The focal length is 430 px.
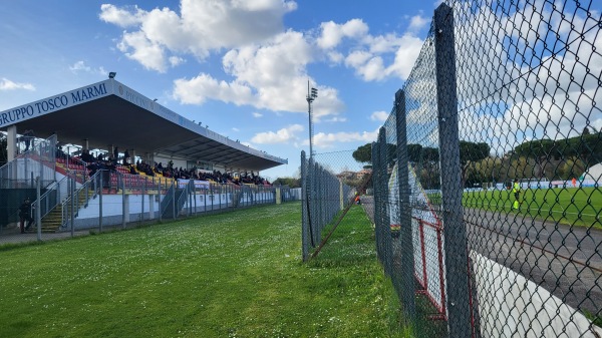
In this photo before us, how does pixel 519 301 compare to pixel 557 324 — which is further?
pixel 519 301

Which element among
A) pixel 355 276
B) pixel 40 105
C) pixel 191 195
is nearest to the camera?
pixel 355 276

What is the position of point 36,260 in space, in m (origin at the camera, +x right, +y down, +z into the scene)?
(-6.73, 2.32, 10.95)

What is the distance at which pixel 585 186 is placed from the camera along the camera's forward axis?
140cm

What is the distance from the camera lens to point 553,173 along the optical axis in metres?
1.50

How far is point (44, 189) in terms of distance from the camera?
19.9 meters

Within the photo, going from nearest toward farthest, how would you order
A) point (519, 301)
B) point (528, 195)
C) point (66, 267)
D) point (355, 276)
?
1. point (528, 195)
2. point (519, 301)
3. point (355, 276)
4. point (66, 267)

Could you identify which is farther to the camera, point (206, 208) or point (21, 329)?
point (206, 208)

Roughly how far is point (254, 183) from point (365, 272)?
2103 inches

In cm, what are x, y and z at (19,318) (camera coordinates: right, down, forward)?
(-368, 195, 562)

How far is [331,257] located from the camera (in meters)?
9.34

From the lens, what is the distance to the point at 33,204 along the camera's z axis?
733 inches

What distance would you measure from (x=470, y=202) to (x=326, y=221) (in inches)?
557

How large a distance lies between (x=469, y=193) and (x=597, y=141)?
1.21 metres

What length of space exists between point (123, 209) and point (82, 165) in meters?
6.37

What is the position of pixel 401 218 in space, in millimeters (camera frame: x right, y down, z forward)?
(1084, 529, 4625)

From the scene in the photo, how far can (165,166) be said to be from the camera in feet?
141

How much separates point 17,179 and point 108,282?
15.3 metres

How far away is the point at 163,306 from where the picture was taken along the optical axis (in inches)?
240

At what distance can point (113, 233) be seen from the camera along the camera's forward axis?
1873 cm

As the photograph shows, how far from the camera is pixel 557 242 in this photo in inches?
513

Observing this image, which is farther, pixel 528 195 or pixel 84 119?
pixel 84 119

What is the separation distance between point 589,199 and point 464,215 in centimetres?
120
